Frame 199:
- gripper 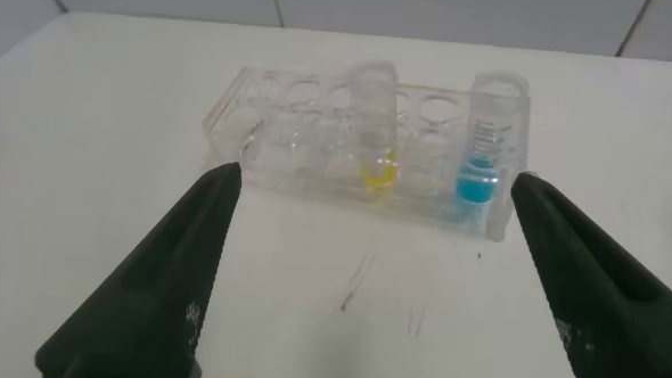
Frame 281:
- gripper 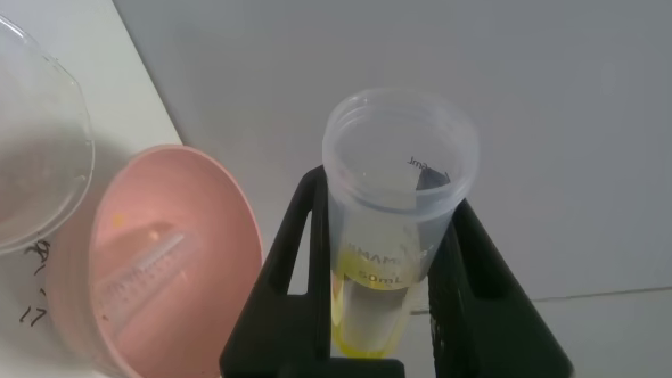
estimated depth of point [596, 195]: 30.1 centimeters
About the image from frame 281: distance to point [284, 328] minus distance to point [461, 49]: -20.2 centimeters
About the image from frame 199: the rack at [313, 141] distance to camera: 33.9 centimeters
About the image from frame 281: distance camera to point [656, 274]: 32.3 centimeters
